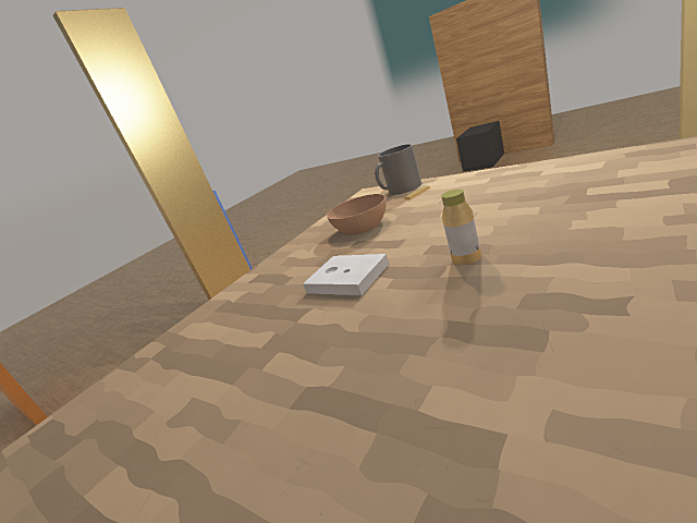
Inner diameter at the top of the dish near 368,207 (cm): 12.9
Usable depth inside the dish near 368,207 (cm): 4.0
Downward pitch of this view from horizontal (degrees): 23
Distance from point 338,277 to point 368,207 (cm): 31.6
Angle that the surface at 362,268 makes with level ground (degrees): 0
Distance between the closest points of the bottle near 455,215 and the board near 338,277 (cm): 10.4
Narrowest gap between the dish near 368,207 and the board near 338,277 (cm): 11.0
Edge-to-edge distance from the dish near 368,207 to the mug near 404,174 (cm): 9.3
